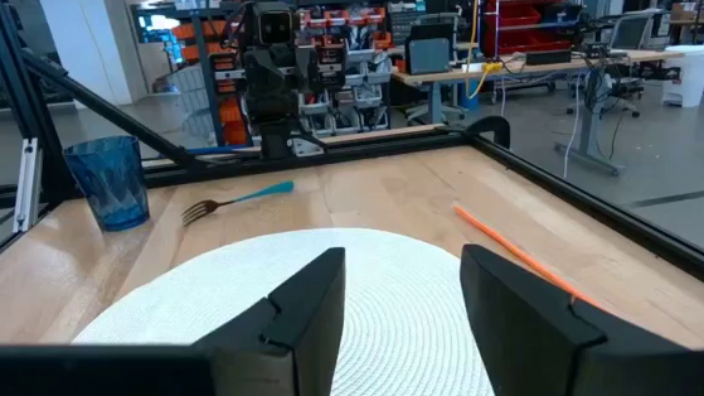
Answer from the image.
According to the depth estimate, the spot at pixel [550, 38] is 4.32 metres from the camera.
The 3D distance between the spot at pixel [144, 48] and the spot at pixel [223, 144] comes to 2.91 metres.
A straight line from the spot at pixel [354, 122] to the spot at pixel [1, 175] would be 2.78 metres long.
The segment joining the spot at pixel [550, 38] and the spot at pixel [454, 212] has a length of 4.65 metres.
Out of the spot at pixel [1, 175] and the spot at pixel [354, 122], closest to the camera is the spot at pixel [354, 122].
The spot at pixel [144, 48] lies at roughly 4.79 metres from the camera.
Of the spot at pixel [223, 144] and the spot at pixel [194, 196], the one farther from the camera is the spot at pixel [223, 144].
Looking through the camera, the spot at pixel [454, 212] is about 0.52 metres away.
